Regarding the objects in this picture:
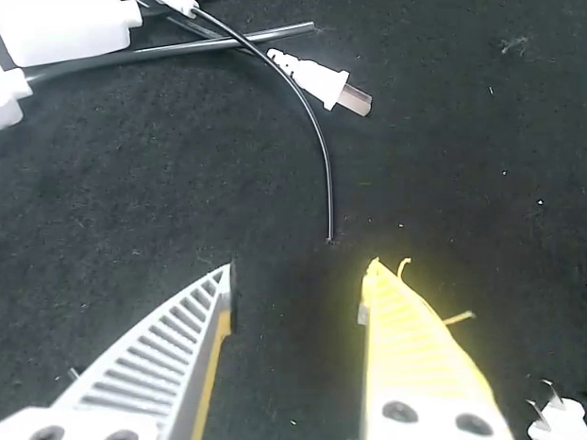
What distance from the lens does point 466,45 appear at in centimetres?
22.9

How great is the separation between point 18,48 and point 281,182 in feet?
0.398

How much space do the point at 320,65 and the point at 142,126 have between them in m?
0.090

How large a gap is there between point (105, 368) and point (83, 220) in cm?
10.6

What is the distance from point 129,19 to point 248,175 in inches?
3.31

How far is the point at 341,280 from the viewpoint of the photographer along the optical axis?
189mm

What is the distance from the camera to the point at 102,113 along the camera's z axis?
18.7 cm

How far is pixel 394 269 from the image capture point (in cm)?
19.4

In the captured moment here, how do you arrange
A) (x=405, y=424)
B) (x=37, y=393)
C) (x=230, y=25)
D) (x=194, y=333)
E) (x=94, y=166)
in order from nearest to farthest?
(x=405, y=424) < (x=194, y=333) < (x=37, y=393) < (x=94, y=166) < (x=230, y=25)

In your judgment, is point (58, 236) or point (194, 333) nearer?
point (194, 333)

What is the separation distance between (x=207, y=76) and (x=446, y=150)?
0.121m

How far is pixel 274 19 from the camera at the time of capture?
213mm

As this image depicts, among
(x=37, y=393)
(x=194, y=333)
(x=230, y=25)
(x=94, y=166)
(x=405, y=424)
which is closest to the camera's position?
(x=405, y=424)

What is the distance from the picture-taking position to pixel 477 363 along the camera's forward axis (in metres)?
0.191

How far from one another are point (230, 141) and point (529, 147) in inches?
5.89

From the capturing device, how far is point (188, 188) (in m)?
0.186

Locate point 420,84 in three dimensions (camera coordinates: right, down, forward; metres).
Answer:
(0.064, -0.068, 0.219)

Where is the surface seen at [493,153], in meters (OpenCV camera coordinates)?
(0.099, -0.033, 0.216)

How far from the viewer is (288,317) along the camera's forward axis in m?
0.182

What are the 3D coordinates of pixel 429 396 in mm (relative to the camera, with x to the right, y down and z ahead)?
(26, 34, 85)

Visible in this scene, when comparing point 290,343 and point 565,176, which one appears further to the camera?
point 565,176

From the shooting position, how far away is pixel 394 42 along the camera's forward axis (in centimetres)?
22.2
